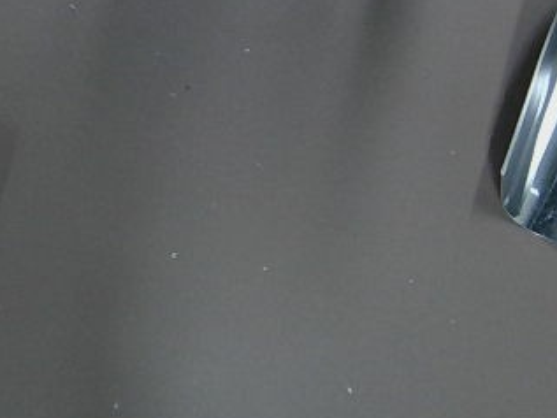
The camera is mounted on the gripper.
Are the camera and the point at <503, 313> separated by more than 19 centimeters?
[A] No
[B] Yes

B

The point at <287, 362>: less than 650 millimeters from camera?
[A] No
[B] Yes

B

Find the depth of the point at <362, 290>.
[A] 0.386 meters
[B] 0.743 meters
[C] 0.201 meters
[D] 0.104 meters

A

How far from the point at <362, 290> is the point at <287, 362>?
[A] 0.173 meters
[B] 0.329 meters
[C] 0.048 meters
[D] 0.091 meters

C

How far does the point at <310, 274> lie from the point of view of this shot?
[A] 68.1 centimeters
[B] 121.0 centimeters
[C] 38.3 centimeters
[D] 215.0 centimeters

C

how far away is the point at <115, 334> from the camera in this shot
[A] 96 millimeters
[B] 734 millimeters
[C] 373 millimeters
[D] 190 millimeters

C

